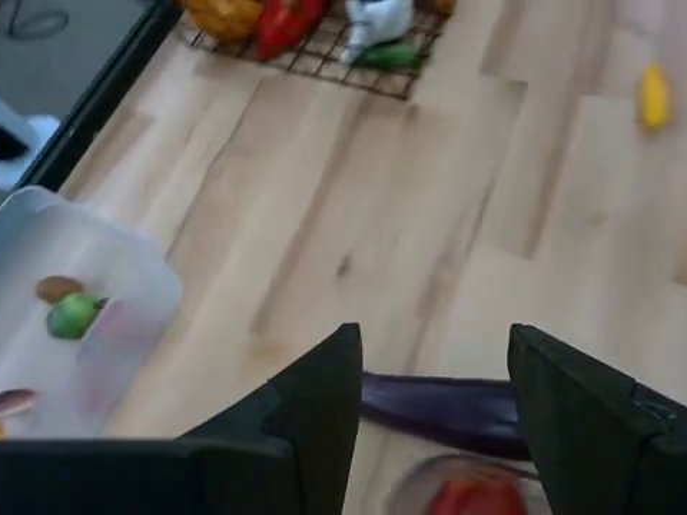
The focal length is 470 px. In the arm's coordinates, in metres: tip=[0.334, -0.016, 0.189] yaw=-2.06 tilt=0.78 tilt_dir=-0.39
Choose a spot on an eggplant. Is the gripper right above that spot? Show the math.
Eggplant: at (450, 408)
Spot straight below the gripper: (444, 417)
Error right in the picture ≈ 0.003 m
Error up in the picture ≈ 0.005 m
Picture right, in the arm's axes = (cos(yaw), sin(yaw)) = (cos(-2.06), sin(-2.06)) = (-0.470, -0.883)
Picture up, in the arm's axes = (-sin(yaw), cos(yaw)) = (0.883, -0.470)
Move = error right × picture right + error up × picture up = 0.003 × (-0.470, -0.883) + 0.005 × (0.883, -0.470) = (0.003, -0.005) m
New position = tip + move = (0.334, -0.016) + (0.003, -0.005) = (0.337, -0.021) m
Distance to move = √(0.003² + (-0.005)²) = 0.006 m
Lined up (within 0.02 m)? 0.006 < 0.02, so yes
